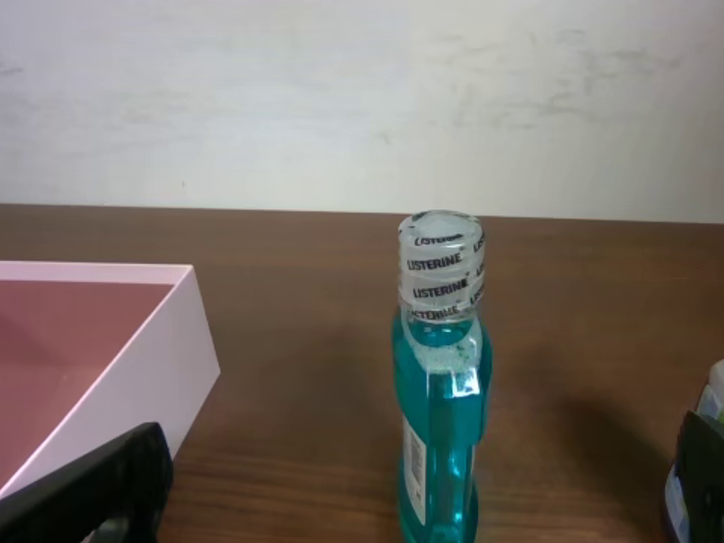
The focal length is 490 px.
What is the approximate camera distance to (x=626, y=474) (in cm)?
27.5

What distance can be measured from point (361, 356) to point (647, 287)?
0.941 feet

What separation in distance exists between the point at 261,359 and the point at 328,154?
0.997 ft

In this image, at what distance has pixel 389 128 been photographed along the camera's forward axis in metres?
0.575

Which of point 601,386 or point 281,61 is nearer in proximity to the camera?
point 601,386

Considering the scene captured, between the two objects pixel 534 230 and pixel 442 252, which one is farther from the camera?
pixel 534 230

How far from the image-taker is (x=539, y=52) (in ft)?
1.657

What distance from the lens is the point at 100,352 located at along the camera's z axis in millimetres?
381

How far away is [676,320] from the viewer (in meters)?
0.400

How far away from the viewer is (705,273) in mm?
461

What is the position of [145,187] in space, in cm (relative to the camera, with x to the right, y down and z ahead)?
(-28.0, -10.9, 66.3)

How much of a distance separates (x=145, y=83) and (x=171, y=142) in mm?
71

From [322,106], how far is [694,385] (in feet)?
1.526

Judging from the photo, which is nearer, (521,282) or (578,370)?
(578,370)

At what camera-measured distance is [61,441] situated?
0.215m

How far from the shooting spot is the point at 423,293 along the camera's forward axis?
171 millimetres

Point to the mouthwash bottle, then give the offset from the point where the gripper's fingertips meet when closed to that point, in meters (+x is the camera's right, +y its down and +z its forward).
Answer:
(439, 394), offset (0.019, 0.008, 0.075)

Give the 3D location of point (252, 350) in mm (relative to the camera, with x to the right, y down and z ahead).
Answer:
(-86, 63, 398)
